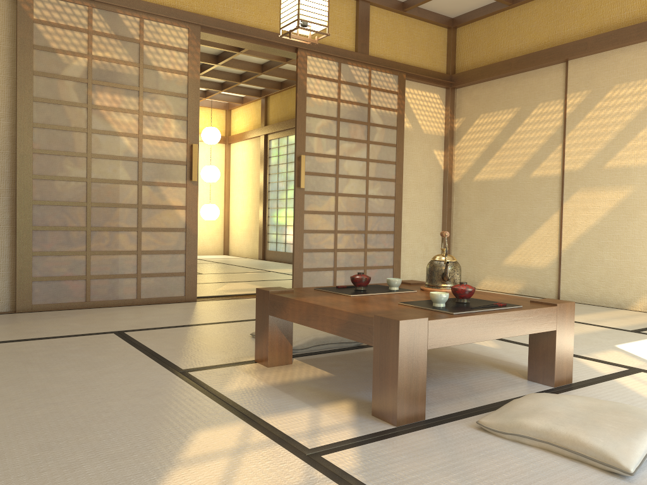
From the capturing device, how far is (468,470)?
1517mm

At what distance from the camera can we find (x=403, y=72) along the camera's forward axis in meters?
5.82

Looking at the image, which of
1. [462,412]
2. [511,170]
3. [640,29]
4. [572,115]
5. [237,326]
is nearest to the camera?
[462,412]

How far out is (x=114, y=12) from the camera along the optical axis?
4196 mm

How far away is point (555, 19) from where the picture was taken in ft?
17.4

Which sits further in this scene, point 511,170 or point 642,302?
point 511,170

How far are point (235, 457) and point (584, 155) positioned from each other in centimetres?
457

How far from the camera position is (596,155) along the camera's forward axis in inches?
195

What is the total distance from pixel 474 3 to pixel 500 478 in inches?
215

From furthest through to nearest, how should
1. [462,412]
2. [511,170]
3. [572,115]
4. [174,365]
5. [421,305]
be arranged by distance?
[511,170]
[572,115]
[174,365]
[421,305]
[462,412]

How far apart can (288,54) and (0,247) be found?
2.91m

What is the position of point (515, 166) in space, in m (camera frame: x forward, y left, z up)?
(5.70, -1.95, 0.77)

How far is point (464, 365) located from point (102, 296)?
2.82m

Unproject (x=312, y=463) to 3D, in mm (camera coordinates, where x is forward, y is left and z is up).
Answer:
(1539, 30, -607)

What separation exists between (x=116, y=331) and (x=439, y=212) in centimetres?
407

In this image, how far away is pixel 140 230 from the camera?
172 inches

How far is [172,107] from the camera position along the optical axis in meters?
4.48

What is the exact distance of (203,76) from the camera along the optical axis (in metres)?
8.66

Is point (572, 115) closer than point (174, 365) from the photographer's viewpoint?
No

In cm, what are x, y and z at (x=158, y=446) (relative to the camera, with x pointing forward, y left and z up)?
(163, 48, -59)

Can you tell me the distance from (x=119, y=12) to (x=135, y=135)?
0.91 meters

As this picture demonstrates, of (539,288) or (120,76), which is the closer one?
(120,76)

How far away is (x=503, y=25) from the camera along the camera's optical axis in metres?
5.77
